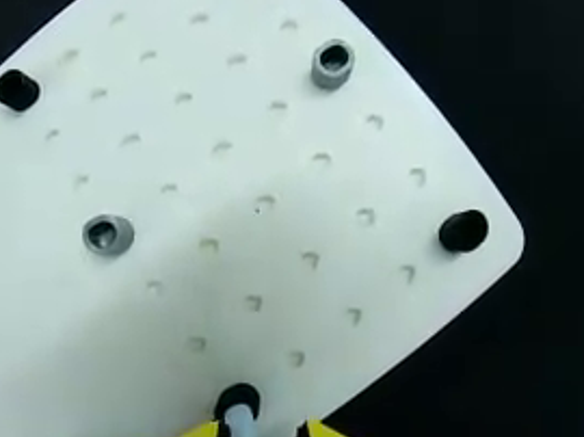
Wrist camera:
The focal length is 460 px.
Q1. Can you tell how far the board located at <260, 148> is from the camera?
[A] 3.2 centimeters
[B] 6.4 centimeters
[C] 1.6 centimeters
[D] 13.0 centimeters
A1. D

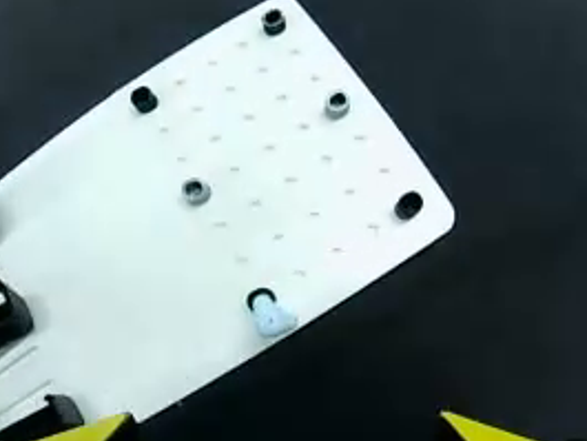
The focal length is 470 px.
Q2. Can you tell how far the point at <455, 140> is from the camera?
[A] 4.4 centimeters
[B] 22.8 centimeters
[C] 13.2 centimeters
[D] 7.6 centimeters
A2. B

